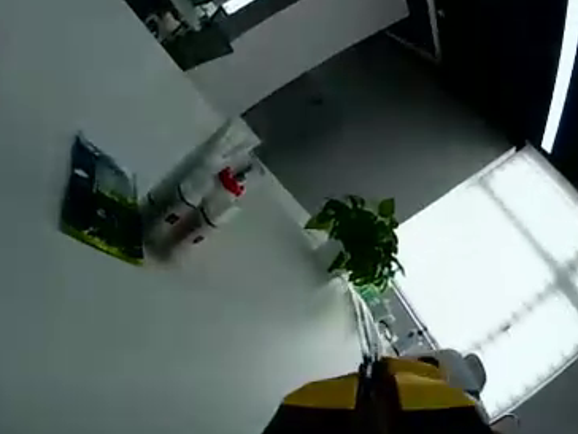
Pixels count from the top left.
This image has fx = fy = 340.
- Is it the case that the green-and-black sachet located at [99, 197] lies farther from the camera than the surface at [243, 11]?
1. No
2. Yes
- 1.
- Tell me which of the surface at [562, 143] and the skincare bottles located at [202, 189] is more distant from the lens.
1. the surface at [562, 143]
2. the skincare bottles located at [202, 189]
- 1.
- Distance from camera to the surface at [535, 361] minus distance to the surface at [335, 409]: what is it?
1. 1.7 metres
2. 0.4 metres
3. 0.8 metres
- 1.
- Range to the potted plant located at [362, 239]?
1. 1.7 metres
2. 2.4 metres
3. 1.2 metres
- 3.
